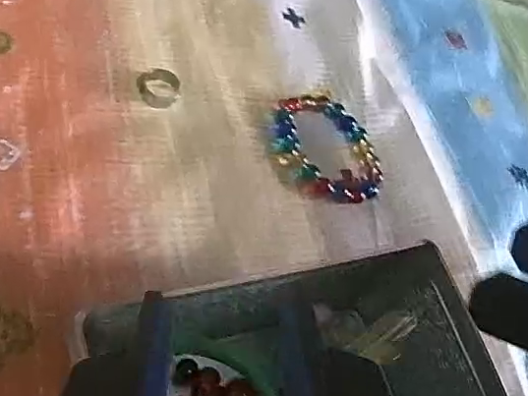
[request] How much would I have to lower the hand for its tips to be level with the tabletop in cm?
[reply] 11.7
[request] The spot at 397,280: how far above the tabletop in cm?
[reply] 6.0
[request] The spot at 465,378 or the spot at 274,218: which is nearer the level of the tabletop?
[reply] spot at 274,218
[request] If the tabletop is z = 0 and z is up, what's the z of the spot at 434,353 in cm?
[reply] 5.9
